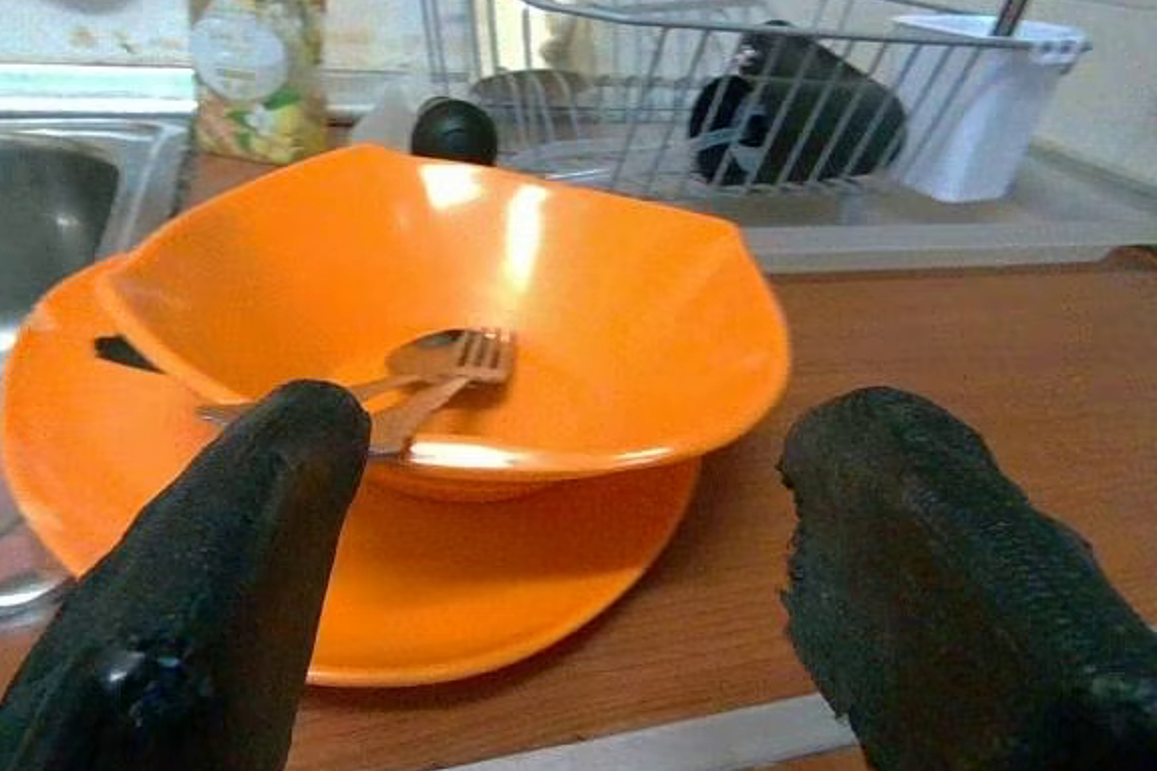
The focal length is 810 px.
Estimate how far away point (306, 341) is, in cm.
28.0
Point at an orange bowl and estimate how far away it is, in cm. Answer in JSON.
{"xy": [658, 280], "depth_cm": 29.1}
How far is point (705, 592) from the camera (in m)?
0.225
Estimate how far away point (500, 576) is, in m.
0.212
